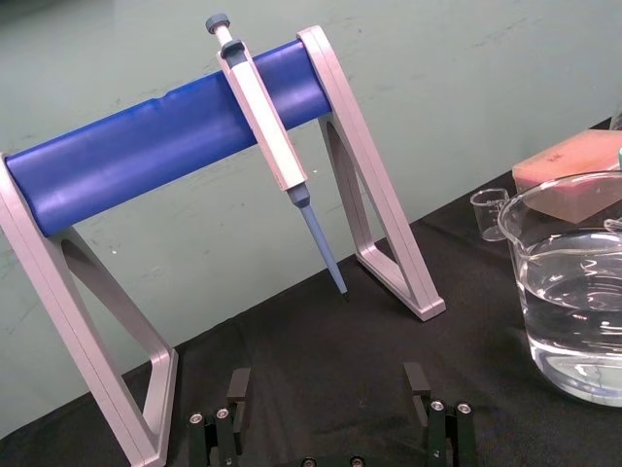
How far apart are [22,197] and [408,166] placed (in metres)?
0.711

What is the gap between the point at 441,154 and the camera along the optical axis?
0.869 meters

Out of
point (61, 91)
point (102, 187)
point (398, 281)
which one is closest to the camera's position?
point (102, 187)

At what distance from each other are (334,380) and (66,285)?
0.244 metres

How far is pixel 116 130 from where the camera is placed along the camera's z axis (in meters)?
0.318

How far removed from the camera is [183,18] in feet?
2.043

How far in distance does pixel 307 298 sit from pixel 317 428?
188mm

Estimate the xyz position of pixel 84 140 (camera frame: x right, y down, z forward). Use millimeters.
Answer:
(-190, -77, 315)

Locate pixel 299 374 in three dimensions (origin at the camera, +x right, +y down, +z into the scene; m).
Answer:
(-0.014, 0.137, 0.375)

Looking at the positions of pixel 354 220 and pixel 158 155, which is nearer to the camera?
pixel 158 155

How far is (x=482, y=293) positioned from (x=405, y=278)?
0.262ft

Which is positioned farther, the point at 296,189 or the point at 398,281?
the point at 398,281

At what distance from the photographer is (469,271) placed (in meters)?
0.413

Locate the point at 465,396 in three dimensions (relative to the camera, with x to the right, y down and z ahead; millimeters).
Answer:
(114, 124, 291)

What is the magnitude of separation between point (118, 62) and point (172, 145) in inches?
15.64

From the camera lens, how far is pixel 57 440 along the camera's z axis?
411mm

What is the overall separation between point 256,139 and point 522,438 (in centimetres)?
29.6

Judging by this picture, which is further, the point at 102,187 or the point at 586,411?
the point at 102,187

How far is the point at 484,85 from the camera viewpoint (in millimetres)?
852

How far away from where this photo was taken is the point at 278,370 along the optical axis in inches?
15.44

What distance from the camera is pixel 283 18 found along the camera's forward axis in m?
0.677

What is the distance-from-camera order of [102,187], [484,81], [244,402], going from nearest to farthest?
[244,402], [102,187], [484,81]

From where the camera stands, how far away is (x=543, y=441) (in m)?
0.243
